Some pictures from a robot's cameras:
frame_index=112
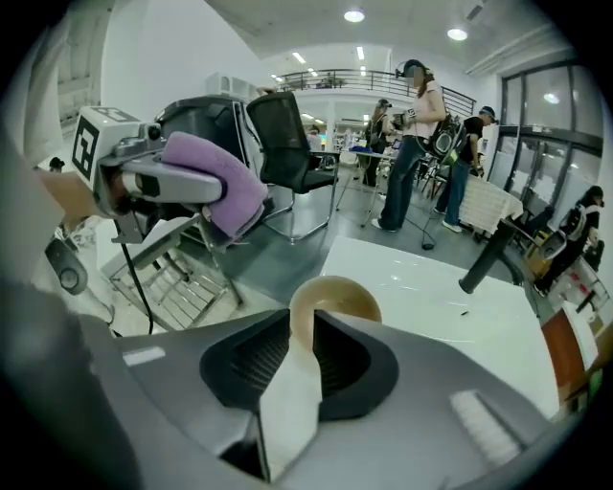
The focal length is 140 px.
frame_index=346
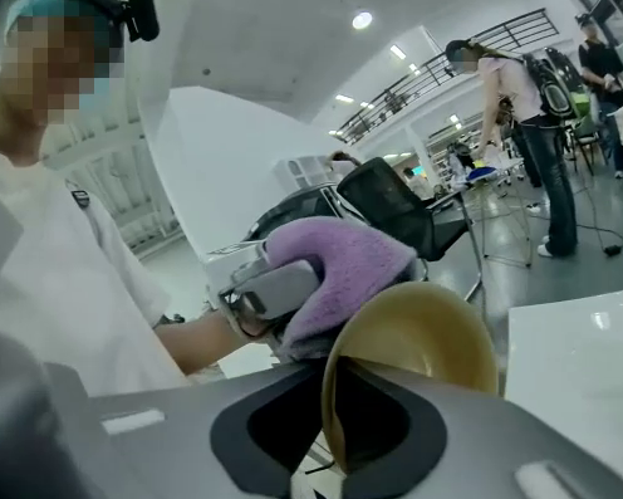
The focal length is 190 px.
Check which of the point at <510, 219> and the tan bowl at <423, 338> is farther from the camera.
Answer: the point at <510, 219>
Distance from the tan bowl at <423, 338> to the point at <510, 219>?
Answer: roughly 239.7 cm
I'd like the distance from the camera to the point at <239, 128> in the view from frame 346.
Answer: roughly 248.8 cm
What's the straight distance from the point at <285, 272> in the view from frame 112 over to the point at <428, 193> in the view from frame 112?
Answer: roughly 335.0 cm
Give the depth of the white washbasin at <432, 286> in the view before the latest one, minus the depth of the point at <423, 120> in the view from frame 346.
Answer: -390.4 cm
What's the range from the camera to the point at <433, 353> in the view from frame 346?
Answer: roughly 11.7 cm
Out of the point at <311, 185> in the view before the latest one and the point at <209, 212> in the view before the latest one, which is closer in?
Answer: the point at <209, 212> in the view before the latest one
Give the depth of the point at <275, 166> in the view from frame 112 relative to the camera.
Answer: roughly 101.0 cm
